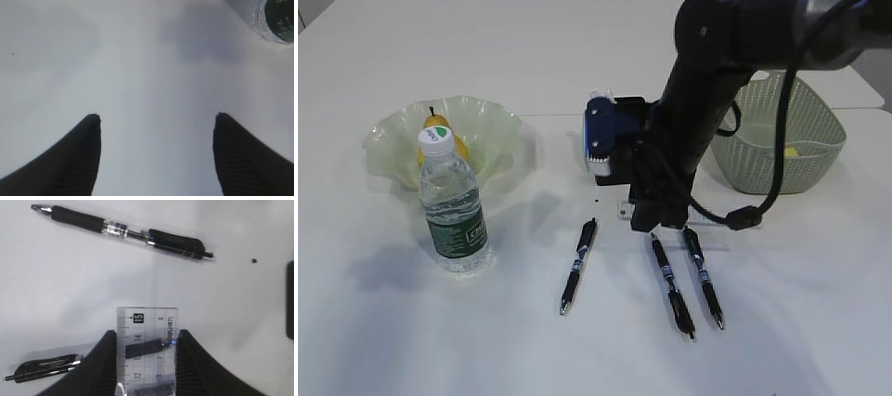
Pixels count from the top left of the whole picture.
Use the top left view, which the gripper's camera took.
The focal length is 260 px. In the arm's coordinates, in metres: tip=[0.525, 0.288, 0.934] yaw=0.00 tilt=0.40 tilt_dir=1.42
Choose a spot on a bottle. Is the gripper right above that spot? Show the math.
Bottle: at (293, 12)
Where the gripper would land: (146, 98)
Gap right in the picture ≈ 0.119 m
Gap up in the picture ≈ 0.079 m
Picture right, in the arm's axes = (cos(yaw), sin(yaw)) = (cos(0.00), sin(0.00)) = (1.000, 0.000)
Picture up, in the arm's axes = (-sin(yaw), cos(yaw)) = (0.000, 1.000)
Move = gap right × picture right + gap up × picture up = 0.119 × (1.000, 0.000) + 0.079 × (0.000, 1.000) = (0.119, 0.079) m
Target = tip + move = (0.525, 0.288) + (0.119, 0.079) = (0.644, 0.367) m
Length of the move = √(0.119² + 0.079²) = 0.143 m
Lined up (within 0.02 m)? 0.143 ≥ 0.02, so no
